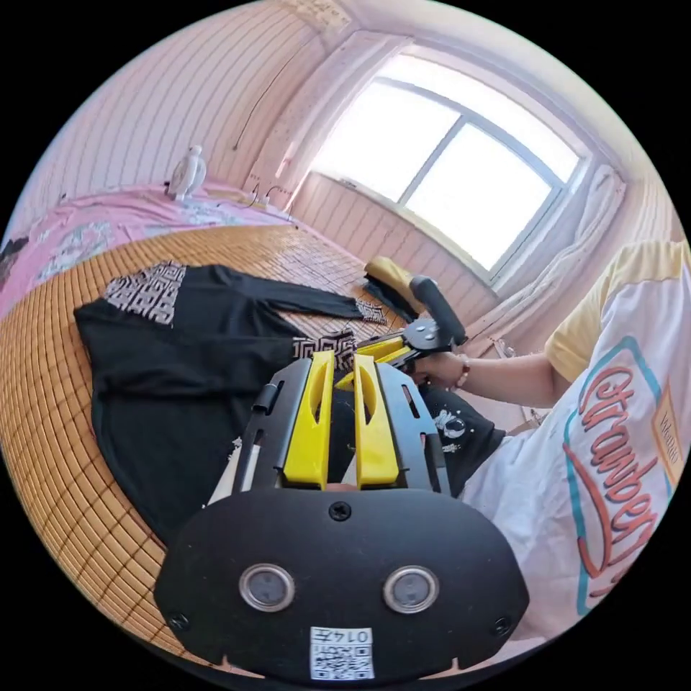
> Could you check which is nearer to the camera, the point at (188, 400) or the point at (423, 256)?
the point at (188, 400)
> camera to the point at (185, 472) distance pls
(Unit: mm)
168 millimetres
> How far is the point at (485, 250) from me, looking through this camera, in mm?
1342 millimetres
> Estimate the distance from the camera to the point at (497, 354). (Unit: mm)
1200 millimetres
> Given 3000 millimetres, is the point at (370, 180) nearer the camera than that? (Y/N)
Y
> is the point at (232, 358) closer than 200 millimetres to the camera
(Y/N)
N
> Next, the distance between the point at (497, 354) and the point at (232, 358). (Unit: mm)
1521 millimetres
> Measure the point at (188, 400) to the point at (423, 256), straight line. (Unit: mm)
1639 millimetres
